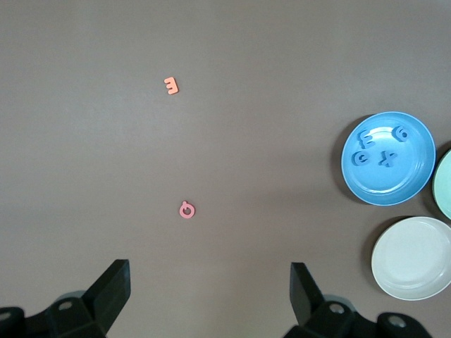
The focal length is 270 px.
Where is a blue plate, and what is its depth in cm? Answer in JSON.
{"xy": [389, 151], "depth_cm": 58.4}
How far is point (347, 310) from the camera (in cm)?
10.3
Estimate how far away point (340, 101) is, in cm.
57.3
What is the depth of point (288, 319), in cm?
64.7
